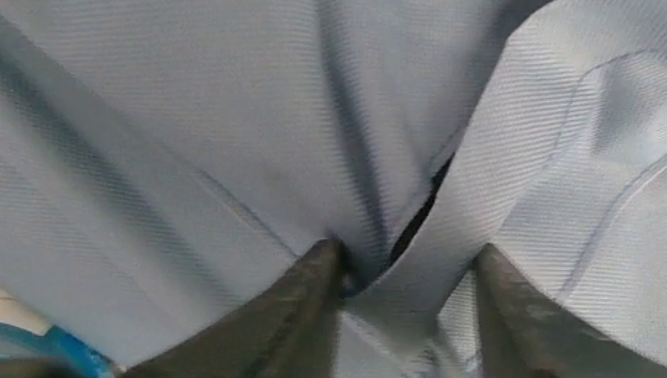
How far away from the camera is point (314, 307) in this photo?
104 millimetres

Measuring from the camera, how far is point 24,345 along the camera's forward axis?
0.19 metres

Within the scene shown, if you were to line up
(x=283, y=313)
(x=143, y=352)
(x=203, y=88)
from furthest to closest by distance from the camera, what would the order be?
1. (x=143, y=352)
2. (x=203, y=88)
3. (x=283, y=313)

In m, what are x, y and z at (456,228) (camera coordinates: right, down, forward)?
(0.028, 0.009, 0.139)

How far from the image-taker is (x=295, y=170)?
153 mm

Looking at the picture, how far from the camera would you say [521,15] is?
13.9 centimetres

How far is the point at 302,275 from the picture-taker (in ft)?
0.39

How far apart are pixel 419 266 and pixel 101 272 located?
3.58 inches

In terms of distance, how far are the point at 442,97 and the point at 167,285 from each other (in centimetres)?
8.9

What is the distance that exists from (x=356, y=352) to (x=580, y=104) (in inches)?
3.25

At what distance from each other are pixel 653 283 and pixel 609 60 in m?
0.07

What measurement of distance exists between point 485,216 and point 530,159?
16 millimetres

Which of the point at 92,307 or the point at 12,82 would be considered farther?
the point at 92,307

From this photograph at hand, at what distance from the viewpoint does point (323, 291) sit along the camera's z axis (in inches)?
4.50

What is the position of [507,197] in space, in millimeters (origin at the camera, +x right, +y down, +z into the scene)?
(39, 2, 135)

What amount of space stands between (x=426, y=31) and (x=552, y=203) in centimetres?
5.0

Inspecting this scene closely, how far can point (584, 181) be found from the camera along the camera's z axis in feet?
0.46

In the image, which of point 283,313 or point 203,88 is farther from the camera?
point 203,88

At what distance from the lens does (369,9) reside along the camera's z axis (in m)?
0.14

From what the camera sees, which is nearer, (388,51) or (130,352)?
(388,51)

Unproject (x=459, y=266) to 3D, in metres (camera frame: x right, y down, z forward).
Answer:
(0.030, 0.018, 0.144)

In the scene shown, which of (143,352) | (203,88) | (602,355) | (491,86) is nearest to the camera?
(602,355)

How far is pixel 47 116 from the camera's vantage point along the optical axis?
164 millimetres
